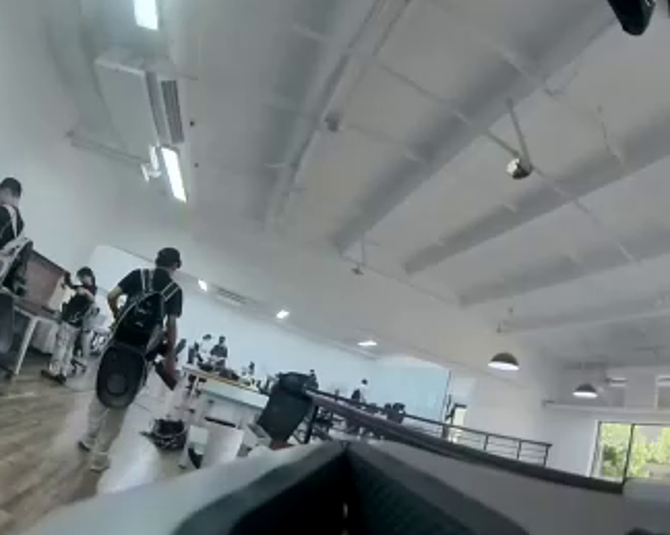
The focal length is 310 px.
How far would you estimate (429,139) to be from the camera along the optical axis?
10.029ft

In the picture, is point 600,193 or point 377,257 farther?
point 377,257

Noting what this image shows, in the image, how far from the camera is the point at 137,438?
101.73 inches

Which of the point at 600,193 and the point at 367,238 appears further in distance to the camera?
the point at 367,238

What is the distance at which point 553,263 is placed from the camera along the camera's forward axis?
13.972 feet

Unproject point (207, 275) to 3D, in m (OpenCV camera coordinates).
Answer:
(-2.104, 0.123, 4.921)

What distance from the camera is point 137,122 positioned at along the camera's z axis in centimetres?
259.2

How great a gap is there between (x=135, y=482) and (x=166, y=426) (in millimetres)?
1306

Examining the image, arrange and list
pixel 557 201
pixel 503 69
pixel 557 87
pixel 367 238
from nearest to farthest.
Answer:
pixel 557 87, pixel 503 69, pixel 557 201, pixel 367 238

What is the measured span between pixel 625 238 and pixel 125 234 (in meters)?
7.47

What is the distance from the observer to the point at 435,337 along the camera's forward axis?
19.146 feet

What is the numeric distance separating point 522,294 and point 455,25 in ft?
14.67

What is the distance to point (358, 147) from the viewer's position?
339.9 centimetres

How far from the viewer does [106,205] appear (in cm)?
441.4

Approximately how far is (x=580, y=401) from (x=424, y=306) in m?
4.08

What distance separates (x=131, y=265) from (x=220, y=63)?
3.98 meters

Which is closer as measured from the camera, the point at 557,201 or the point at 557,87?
the point at 557,87

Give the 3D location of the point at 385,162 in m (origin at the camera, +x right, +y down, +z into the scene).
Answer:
(0.588, -1.242, 3.523)

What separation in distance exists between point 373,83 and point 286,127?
1092 millimetres

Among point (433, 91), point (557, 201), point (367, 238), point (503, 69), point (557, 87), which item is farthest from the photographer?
point (367, 238)

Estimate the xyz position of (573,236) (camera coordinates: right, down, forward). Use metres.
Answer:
(3.231, -0.460, 3.583)

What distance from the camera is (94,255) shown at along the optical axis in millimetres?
4569

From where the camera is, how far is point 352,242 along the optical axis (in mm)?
5015
